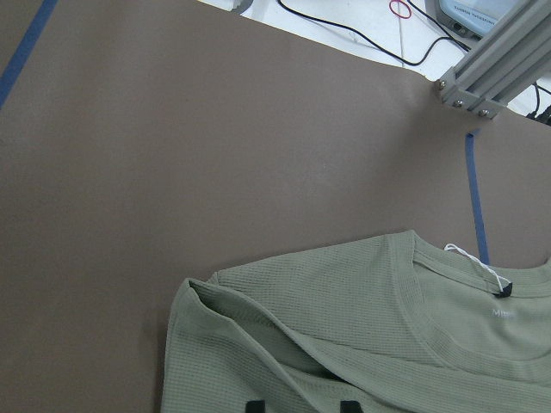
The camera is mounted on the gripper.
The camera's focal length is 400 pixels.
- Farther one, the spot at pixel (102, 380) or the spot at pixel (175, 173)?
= spot at pixel (175, 173)
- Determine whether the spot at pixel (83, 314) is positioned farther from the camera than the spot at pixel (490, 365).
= no
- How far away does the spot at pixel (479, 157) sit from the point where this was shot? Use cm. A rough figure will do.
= 40
